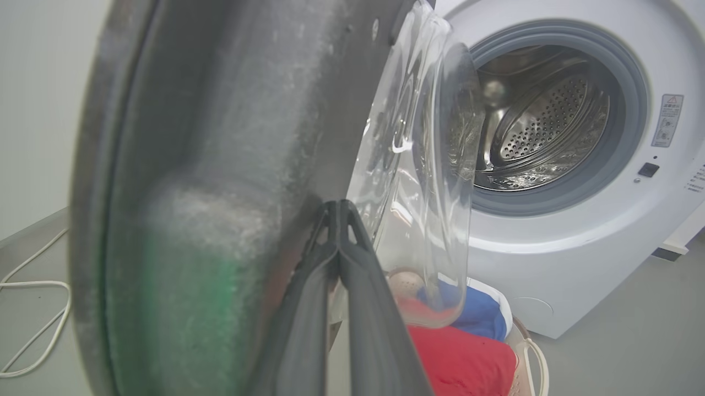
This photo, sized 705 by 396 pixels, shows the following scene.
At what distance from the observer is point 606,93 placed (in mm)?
401

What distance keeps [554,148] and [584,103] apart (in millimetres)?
88

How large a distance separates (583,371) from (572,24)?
0.757 m

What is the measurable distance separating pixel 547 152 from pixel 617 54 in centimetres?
17.8

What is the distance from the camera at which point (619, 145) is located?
42.1 cm

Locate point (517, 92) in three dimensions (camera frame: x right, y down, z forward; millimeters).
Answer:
(280, -165, 446)

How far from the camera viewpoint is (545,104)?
0.445m

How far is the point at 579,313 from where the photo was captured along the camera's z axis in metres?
0.585

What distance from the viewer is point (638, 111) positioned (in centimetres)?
39.0

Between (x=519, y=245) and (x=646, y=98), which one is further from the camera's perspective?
(x=519, y=245)

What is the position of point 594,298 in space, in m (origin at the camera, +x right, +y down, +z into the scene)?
(0.520, 0.230, 0.552)

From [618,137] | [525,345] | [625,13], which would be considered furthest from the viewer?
[525,345]

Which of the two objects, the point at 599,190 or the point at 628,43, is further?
the point at 599,190

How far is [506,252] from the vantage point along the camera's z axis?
1.846 ft

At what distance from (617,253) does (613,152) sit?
20.4 cm

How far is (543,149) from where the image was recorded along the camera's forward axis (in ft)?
1.606

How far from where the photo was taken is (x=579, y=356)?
64.6 centimetres

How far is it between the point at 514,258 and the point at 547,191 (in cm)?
15.4

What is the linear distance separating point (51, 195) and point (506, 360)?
111.8 centimetres

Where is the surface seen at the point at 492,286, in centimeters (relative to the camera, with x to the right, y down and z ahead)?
(32.9, 22.3, 61.8)

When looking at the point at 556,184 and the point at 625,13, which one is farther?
the point at 556,184

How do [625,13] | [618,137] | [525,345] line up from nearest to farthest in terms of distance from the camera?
[625,13] < [618,137] < [525,345]

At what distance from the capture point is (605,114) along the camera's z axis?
42.0cm
